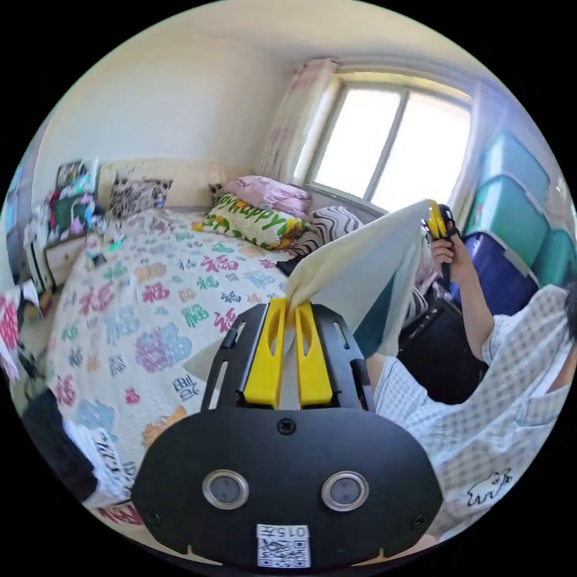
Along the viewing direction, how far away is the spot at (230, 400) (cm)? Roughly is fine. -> 6 centimetres.
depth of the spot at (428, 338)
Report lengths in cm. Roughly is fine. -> 58 centimetres.
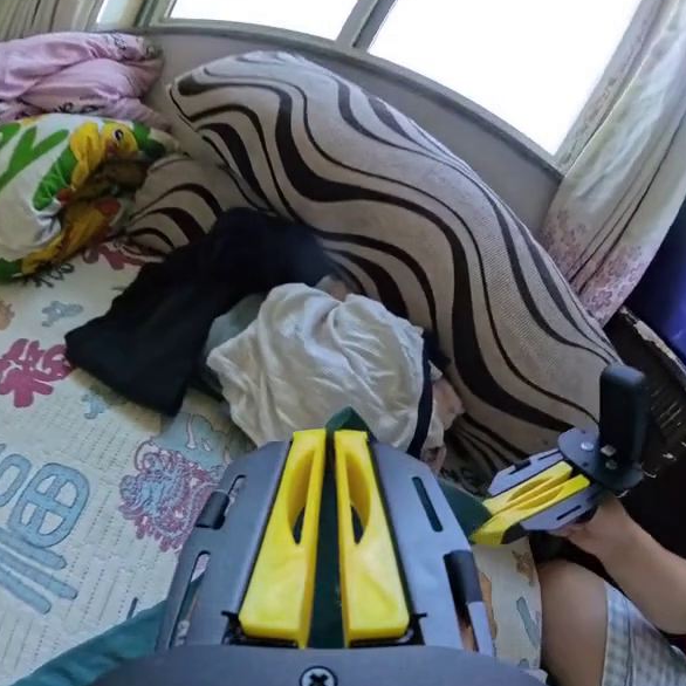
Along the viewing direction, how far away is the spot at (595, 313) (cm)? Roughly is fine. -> 59 centimetres.
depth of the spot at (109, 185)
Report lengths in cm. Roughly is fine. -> 55 centimetres.
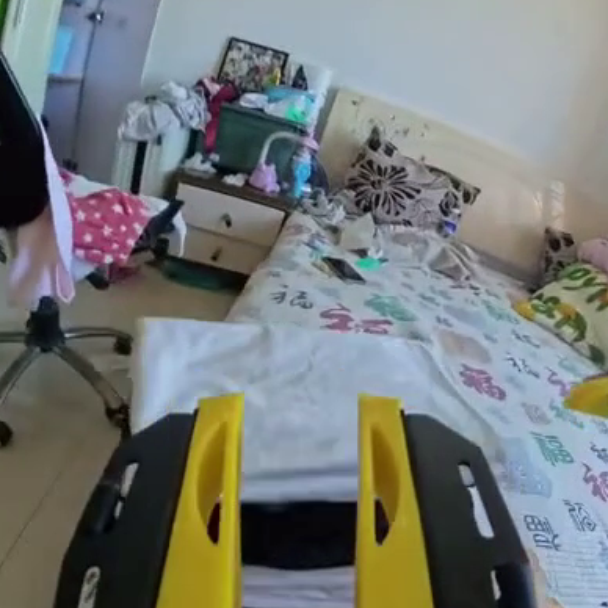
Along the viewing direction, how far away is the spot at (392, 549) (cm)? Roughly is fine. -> 7 centimetres.
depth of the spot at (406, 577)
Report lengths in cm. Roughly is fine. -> 6 centimetres.
